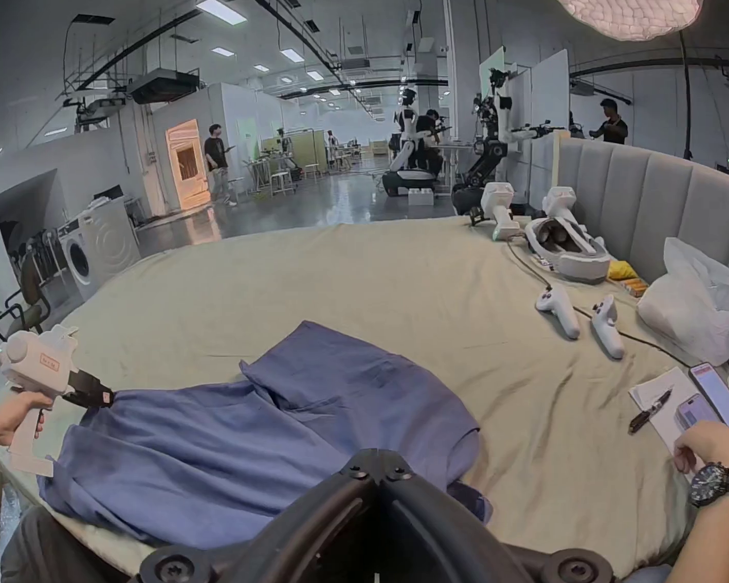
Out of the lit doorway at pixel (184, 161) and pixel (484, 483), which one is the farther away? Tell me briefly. The lit doorway at pixel (184, 161) is more distant.
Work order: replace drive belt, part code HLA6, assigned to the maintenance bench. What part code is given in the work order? The part code is HLA6.
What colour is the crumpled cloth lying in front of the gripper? The crumpled cloth is a dusty blue.
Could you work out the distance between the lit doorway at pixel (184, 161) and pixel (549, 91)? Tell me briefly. ~7.92 m
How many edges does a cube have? Twelve edges
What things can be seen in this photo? There is a piece of cloth on a covered bed or table, a VR headset, white controllers, a plastic bag, a pen, paper, phones, a front-loading washing machine, robots and several people.
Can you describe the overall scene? This is a large indoor workspace with a shiny grey floor and rows of ceiling lights. In the foreground, a garment is spread on a pale covered surface, and a hand on the left holds a white gripper device. Robots and people stand in the background.
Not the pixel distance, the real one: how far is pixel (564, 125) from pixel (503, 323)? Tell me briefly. Roughly 2.57 m in a straight line.
